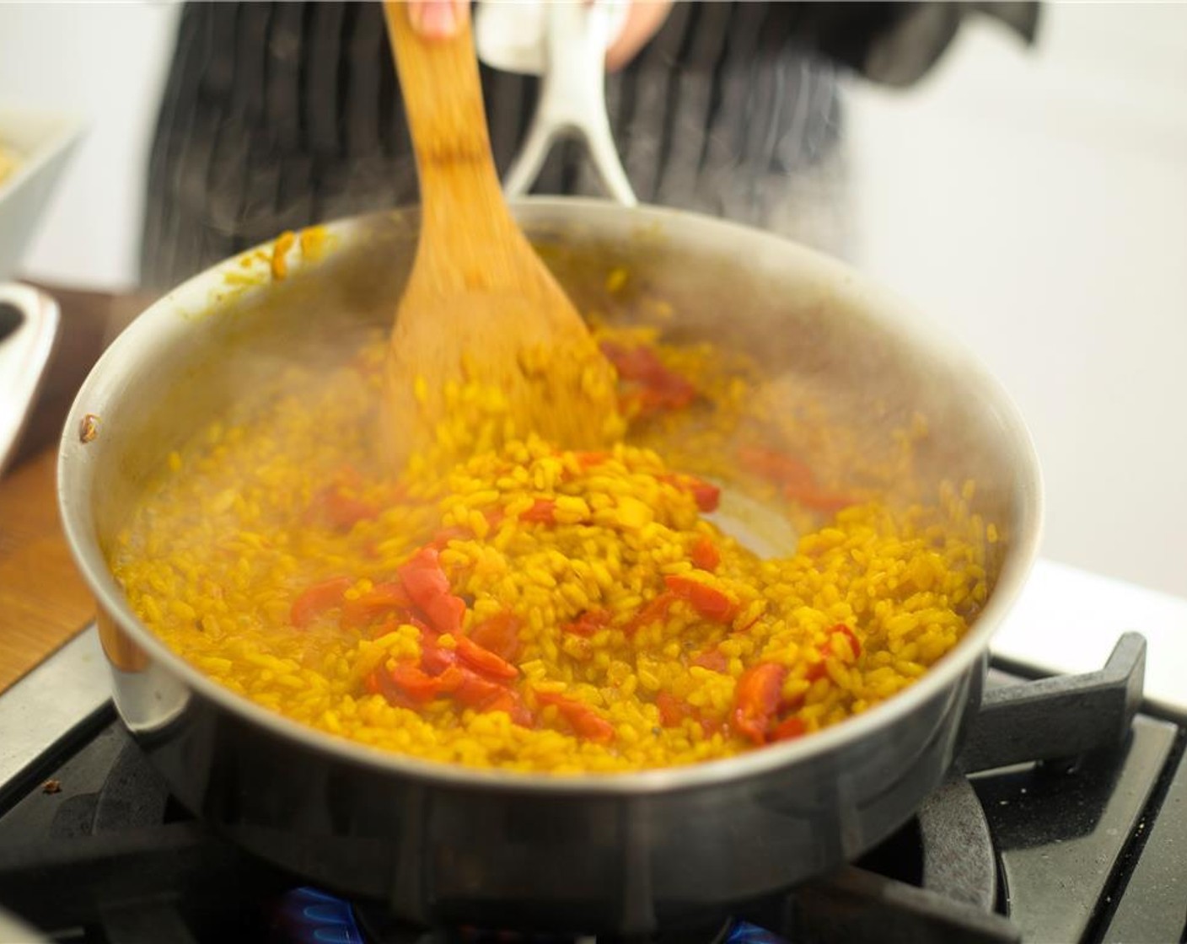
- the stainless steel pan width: 25.9cm
